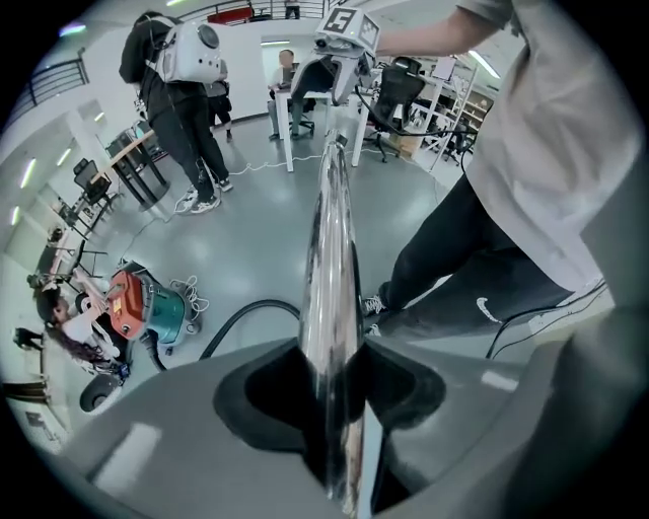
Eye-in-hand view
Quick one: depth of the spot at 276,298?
roughly 0.81 metres

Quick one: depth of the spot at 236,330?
roughly 0.70 metres

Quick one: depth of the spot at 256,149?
roughly 1.73 metres

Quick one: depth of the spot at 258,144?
roughly 1.83 metres

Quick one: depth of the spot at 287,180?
roughly 1.34 metres

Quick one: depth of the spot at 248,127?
roughly 2.38 metres

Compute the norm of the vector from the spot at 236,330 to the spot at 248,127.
roughly 3.80 metres

